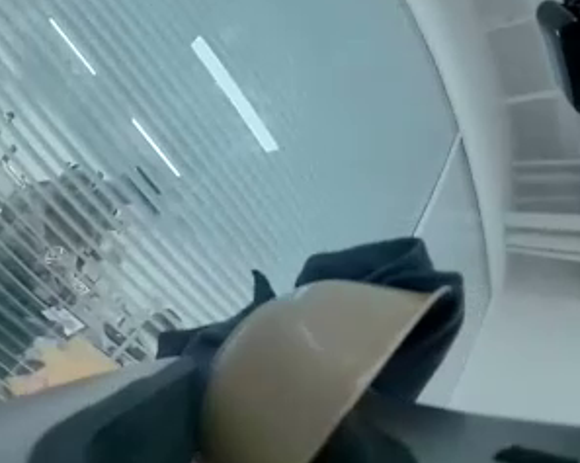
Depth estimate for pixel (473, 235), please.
1.30 meters

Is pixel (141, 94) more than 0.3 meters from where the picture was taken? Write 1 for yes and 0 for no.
1

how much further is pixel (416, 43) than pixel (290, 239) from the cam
0.33 meters

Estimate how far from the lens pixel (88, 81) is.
0.31 meters

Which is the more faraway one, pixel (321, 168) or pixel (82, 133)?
pixel (321, 168)

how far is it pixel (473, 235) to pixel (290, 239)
1.11 meters

